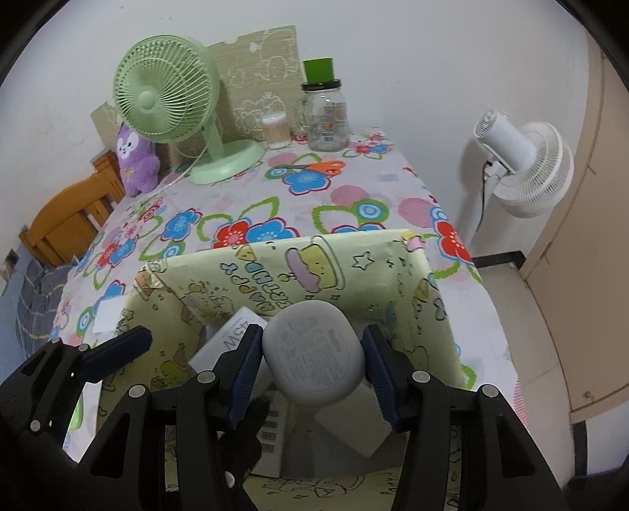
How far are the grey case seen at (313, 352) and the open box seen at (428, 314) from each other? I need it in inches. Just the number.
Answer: 2.3
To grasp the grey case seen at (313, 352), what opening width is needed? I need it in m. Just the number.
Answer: 0.043
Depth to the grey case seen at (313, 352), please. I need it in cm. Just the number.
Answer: 10.4
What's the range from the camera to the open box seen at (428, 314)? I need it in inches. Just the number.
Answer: 4.3
